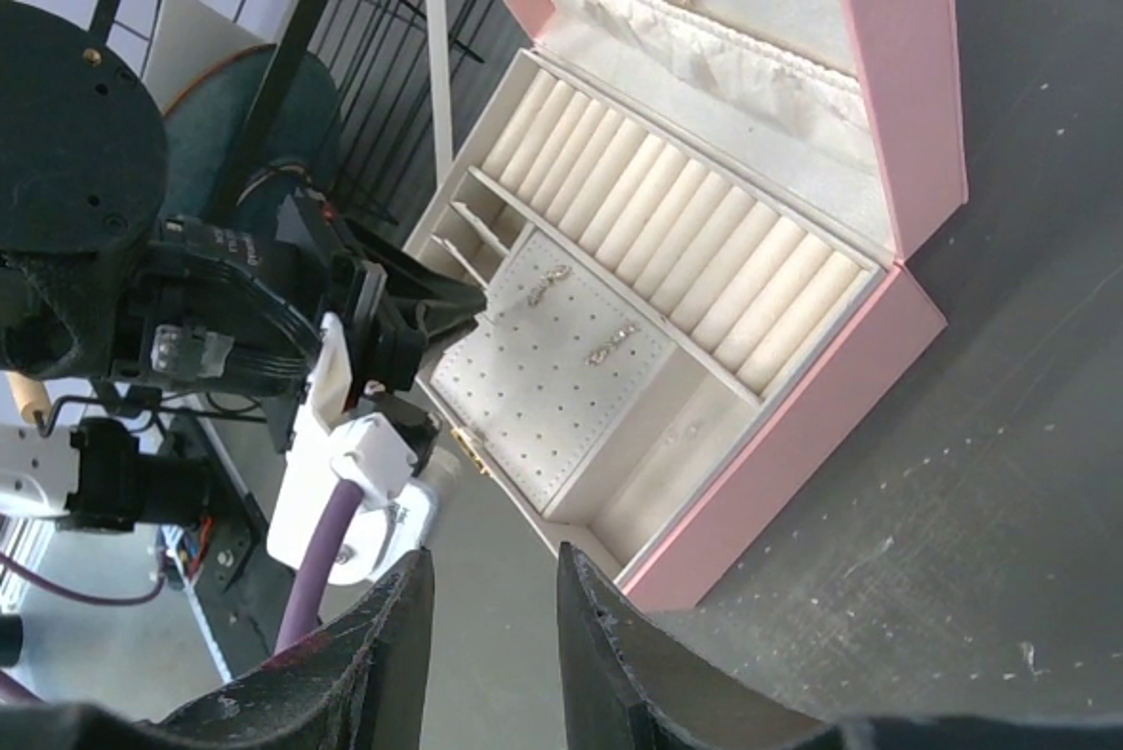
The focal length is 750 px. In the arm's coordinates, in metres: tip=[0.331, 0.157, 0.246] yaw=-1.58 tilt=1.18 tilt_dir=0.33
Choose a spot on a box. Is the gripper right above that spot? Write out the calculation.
Box: at (689, 199)
Spot straight below the gripper: (831, 588)
Error right in the picture ≈ -0.027 m
Error up in the picture ≈ 0.164 m
Picture right, in the arm's axes = (cos(yaw), sin(yaw)) = (cos(-1.58), sin(-1.58)) = (-0.009, -1.000)
Picture up, in the arm's axes = (-sin(yaw), cos(yaw)) = (1.000, -0.009)
Move = error right × picture right + error up × picture up = -0.027 × (-0.009, -1.000) + 0.164 × (1.000, -0.009) = (0.164, 0.026) m
Target = tip + move = (0.331, 0.157) + (0.164, 0.026) = (0.495, 0.183) m
Length of the move = √(0.164² + 0.026²) = 0.166 m
Lined up (within 0.02 m)? 0.166 ≥ 0.02, so no
